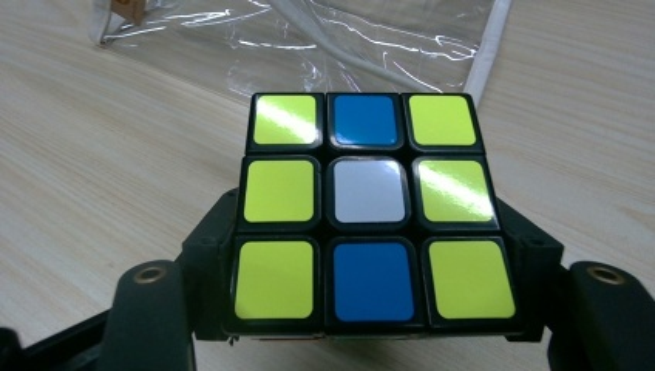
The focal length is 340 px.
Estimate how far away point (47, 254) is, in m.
0.153
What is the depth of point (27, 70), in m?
0.220
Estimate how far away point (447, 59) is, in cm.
21.2
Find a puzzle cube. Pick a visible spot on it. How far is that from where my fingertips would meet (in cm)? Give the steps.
Where the fingertips would meet: at (353, 204), depth ≈ 11.2 cm
Puzzle cube: at (366, 212), depth ≈ 6.4 cm
Ahead = object depth − fingertip depth = 6.4 − 11.2 = -4.8 cm
Right of the fingertips ≈ -0.1 cm
Down from the fingertips ≈ -0.1 cm
Straight-line distance = √(ahead² + right² + down²) = √((-4.8)² + (-0.1)² + (-0.1)²) = 4.8 cm
